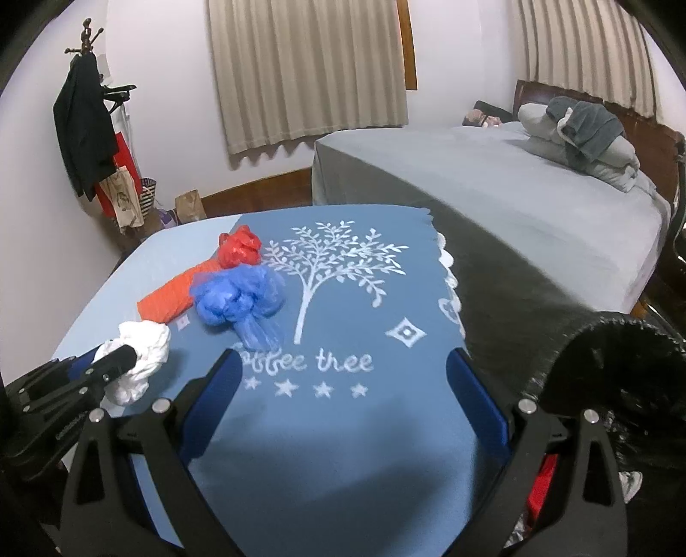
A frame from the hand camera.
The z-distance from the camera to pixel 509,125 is 165 centimetres.
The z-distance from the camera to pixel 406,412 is 16 centimetres.
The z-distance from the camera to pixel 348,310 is 25 centimetres.
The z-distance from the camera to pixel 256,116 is 159 centimetres.
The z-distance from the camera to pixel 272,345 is 22 centimetres.
